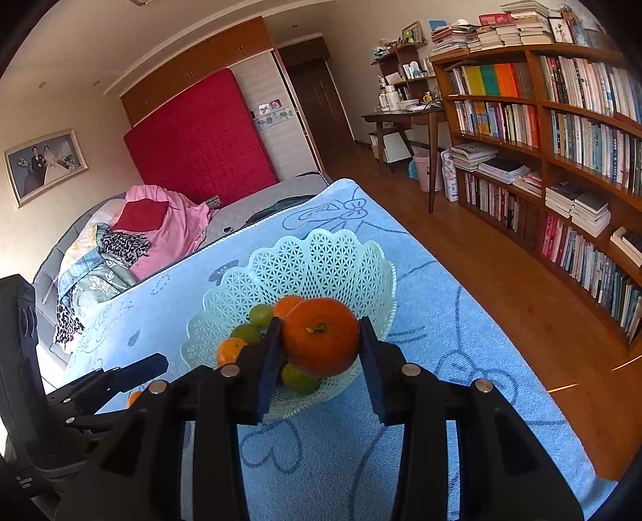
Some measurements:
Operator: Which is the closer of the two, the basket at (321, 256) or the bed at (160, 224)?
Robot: basket
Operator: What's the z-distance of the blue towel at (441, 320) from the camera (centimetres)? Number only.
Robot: 20.3
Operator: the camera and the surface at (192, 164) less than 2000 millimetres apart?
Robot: no
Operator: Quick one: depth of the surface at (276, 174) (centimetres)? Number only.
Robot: 317.2
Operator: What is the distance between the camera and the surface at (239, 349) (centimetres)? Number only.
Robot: 19.9
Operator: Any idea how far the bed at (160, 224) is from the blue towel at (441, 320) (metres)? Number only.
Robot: 1.903
